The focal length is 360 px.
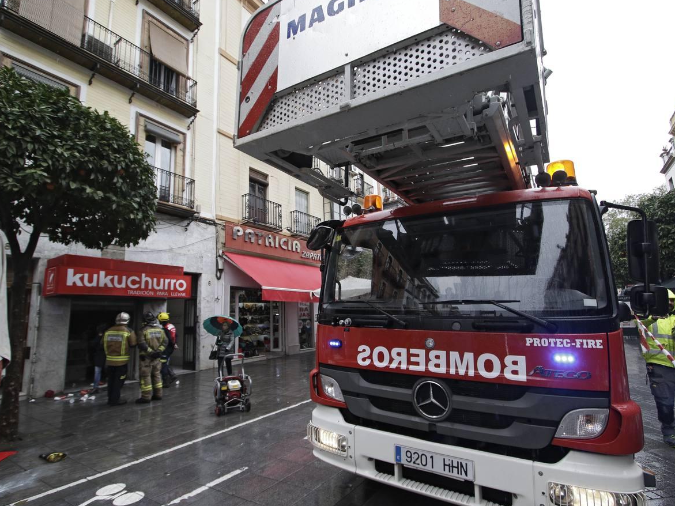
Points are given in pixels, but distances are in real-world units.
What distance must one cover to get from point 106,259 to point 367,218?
7100 mm

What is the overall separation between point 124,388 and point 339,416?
7.76 metres

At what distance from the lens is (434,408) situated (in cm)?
251

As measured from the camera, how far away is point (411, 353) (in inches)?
105

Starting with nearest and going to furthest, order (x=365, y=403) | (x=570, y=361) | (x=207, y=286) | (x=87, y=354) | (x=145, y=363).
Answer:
(x=570, y=361), (x=365, y=403), (x=145, y=363), (x=87, y=354), (x=207, y=286)

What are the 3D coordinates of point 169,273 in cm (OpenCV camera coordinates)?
(-426, 52, 920)

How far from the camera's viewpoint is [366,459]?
2.68 metres

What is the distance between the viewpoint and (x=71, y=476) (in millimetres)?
4009

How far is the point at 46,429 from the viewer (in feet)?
18.3

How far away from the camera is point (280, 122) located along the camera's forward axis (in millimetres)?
3065

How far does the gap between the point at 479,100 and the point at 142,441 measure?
5802mm

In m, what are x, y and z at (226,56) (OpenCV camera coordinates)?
(-3.99, -7.08, 13.04)

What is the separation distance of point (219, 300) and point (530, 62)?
11.1 m

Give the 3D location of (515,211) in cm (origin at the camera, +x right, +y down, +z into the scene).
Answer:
(134, -31, 276)

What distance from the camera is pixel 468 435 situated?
2.35m

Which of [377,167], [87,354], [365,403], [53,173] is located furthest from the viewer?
[87,354]

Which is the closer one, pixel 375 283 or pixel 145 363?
pixel 375 283

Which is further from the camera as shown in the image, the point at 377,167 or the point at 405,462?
the point at 377,167

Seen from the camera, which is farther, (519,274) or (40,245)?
(40,245)

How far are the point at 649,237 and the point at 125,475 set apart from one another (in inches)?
215

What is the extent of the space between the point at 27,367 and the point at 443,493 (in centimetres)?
897

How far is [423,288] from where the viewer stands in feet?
9.36

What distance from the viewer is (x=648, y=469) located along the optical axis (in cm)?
384
